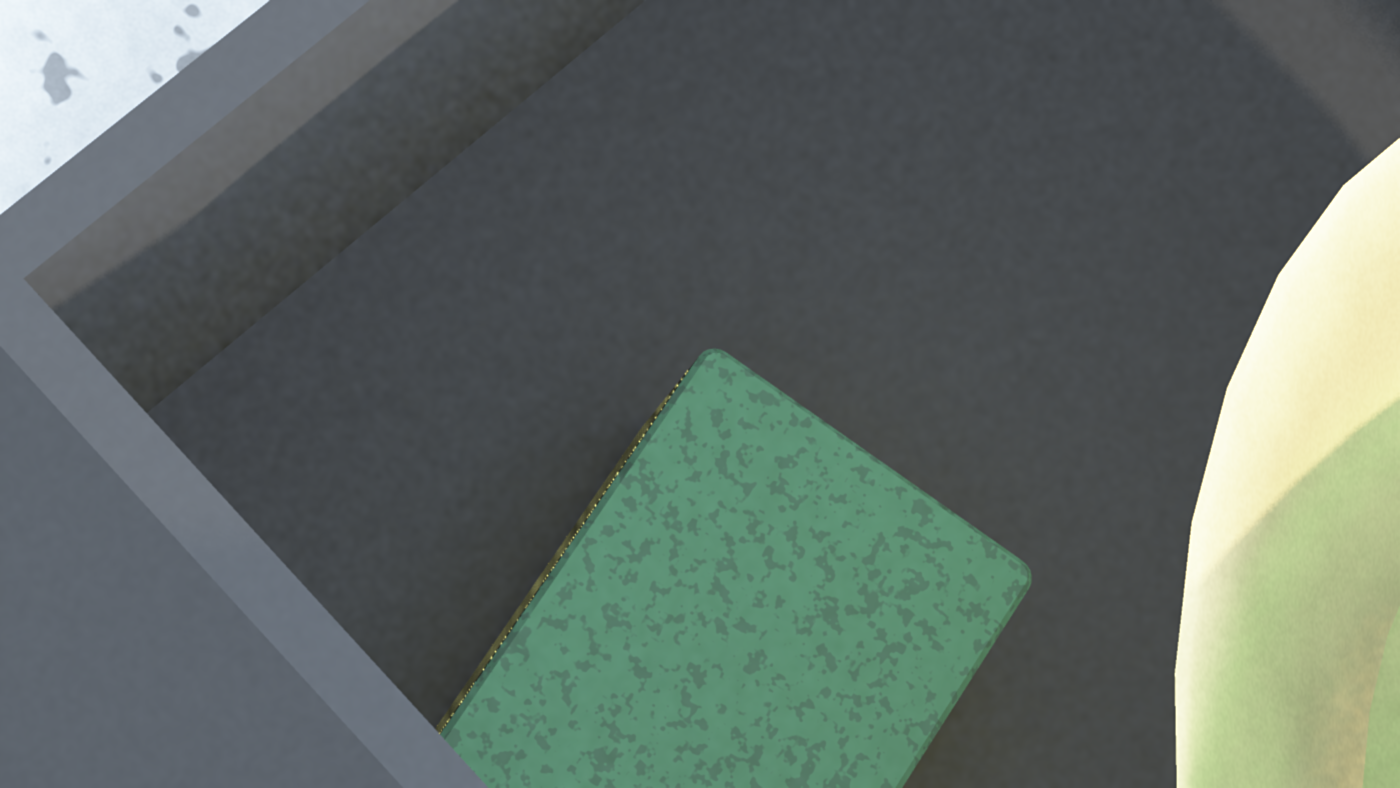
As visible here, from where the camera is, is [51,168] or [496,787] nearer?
[496,787]

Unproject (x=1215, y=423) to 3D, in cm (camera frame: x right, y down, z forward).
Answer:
(8.6, 0.5, 86.3)

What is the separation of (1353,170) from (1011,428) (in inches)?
3.19

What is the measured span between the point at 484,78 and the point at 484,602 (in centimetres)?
8.5

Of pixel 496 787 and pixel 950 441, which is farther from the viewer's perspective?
pixel 950 441

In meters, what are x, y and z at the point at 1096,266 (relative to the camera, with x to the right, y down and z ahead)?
(0.066, -0.021, 0.866)

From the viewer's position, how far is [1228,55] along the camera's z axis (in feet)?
2.903

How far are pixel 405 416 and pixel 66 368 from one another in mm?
191

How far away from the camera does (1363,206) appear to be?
707 mm

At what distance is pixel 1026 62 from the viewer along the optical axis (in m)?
0.875

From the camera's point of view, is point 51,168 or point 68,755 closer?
point 68,755

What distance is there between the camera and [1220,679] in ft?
2.189

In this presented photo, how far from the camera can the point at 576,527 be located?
2.657 ft

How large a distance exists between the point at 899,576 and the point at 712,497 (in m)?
0.032

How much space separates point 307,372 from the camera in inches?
32.46

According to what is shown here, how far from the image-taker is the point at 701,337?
844 mm

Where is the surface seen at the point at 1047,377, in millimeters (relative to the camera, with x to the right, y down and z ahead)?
(58, -3, 857)

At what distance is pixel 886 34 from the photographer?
869 millimetres

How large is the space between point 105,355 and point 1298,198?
0.775 feet

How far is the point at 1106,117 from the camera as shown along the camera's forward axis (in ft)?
2.871

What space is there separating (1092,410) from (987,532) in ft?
0.096
